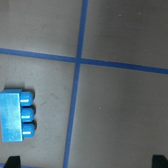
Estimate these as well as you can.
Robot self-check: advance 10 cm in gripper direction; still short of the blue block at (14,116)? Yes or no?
Yes.
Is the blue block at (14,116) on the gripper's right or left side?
Left.
